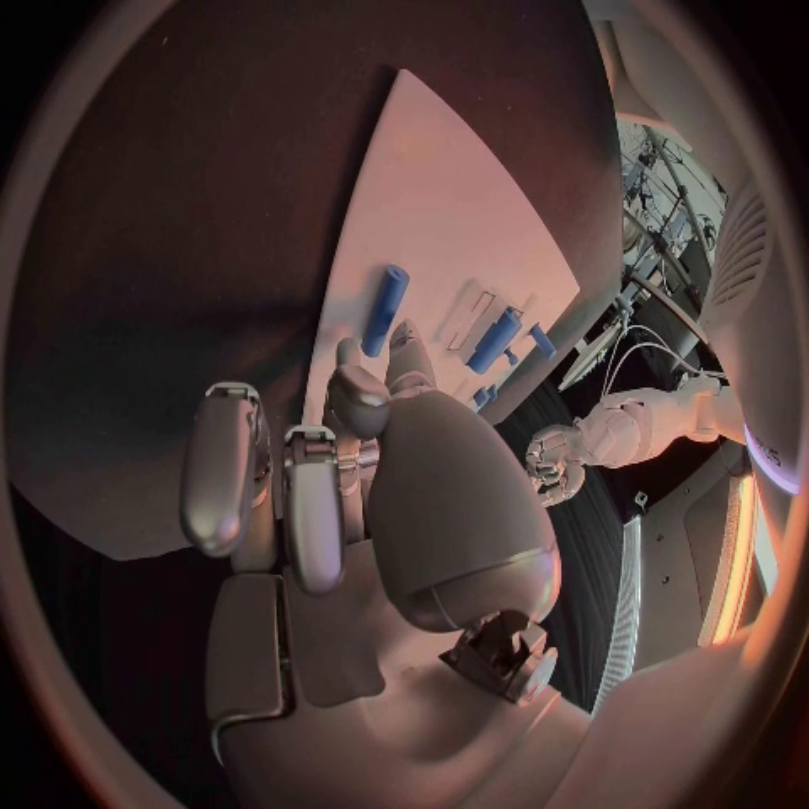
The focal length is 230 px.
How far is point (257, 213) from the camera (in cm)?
7.1
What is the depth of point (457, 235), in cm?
12.4
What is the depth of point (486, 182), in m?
0.103
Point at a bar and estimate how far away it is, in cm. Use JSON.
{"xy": [381, 309], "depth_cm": 12.5}
